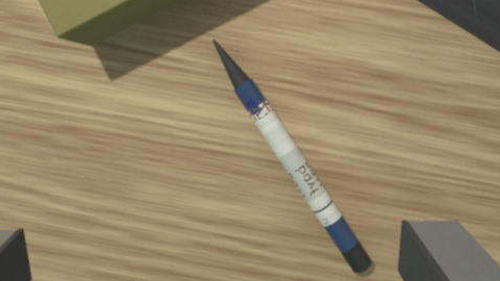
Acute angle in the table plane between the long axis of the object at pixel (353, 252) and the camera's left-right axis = 57 deg
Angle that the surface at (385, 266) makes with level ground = 0 deg
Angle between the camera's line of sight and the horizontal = 83 deg
